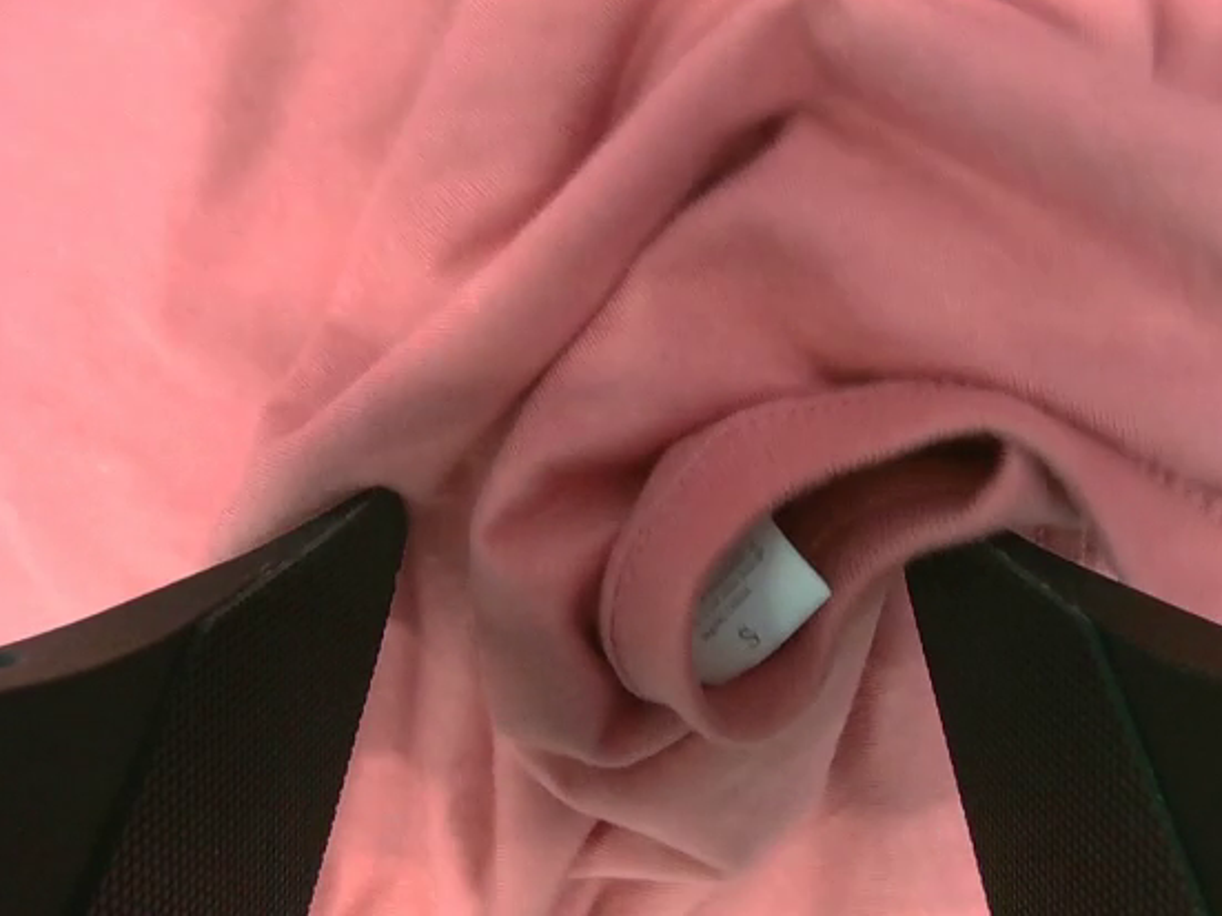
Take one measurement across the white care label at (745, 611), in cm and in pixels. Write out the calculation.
Physical span: about 1.4 cm
Endpoints: (715, 578), (778, 646)
Span in pixels = sqrt((778 - 715)^2 + (646 - 578)^2) = 93 px
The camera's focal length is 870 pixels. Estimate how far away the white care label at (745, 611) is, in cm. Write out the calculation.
Depth = focal length * physical span / span in pixels = 870 * 1.4 / 93 = 13.1 cm
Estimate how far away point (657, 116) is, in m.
0.117
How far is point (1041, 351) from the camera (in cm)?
11.6
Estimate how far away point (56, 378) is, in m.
0.171
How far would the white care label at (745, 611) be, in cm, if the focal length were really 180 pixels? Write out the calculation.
Depth = focal length * physical span / span in pixels = 180 * 1.4 / 93 = 2.7 cm
